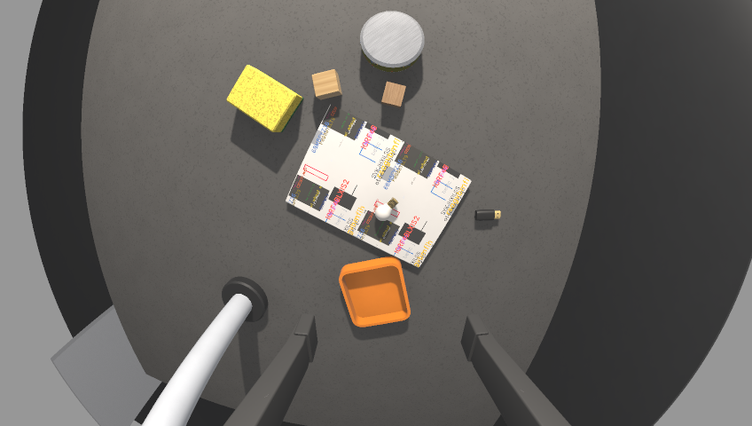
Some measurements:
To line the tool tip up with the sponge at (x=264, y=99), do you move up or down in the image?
up
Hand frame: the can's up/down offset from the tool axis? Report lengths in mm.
224 millimeters up
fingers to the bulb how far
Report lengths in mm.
251 millimeters
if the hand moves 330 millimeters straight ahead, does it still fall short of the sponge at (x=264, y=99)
no
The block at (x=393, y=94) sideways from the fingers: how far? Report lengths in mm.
15 millimeters right
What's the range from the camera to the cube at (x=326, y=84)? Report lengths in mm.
326 millimeters
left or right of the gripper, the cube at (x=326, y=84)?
left
